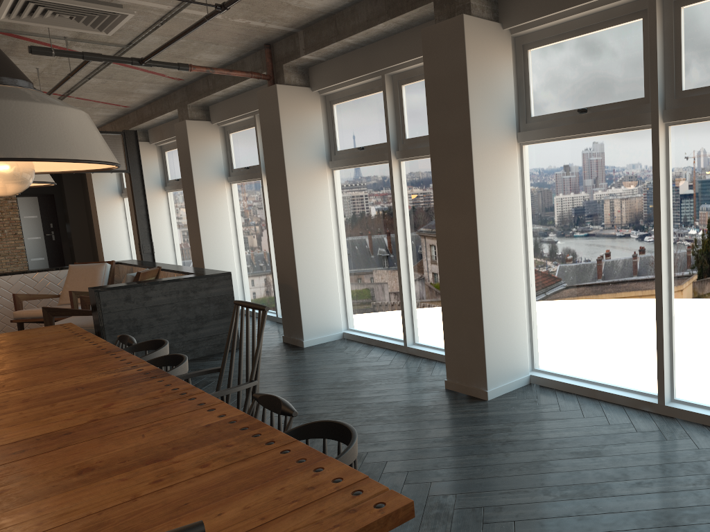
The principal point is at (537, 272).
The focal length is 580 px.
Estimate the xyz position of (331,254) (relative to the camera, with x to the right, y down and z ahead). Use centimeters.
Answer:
(-223, -19, 620)

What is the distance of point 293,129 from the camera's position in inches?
230

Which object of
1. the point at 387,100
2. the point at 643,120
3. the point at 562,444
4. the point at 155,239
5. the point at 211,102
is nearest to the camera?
the point at 562,444

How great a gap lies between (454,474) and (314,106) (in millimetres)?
4456

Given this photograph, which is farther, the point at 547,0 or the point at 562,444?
the point at 547,0

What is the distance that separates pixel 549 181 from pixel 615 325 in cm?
115

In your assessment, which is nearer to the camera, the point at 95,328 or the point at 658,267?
the point at 658,267

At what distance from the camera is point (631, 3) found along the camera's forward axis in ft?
11.8

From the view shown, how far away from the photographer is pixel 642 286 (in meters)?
3.82

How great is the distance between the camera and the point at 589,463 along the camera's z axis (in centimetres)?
312

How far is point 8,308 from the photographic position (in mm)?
7315

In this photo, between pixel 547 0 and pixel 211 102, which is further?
pixel 211 102

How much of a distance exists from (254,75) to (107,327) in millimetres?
2715

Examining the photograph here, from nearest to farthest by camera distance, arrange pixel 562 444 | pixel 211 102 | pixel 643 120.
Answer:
pixel 562 444 → pixel 643 120 → pixel 211 102

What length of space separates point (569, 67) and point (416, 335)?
2.95 metres

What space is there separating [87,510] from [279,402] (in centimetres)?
91

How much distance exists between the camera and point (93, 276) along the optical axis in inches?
285

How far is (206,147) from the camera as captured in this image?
306 inches

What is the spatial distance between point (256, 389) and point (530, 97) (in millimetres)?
2749

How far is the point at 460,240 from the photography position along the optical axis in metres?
4.14

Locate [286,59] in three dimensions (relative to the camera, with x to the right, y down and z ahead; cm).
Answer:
(-248, -210, 568)

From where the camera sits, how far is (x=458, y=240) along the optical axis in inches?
164

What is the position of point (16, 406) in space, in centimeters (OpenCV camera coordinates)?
(-191, 49, 212)
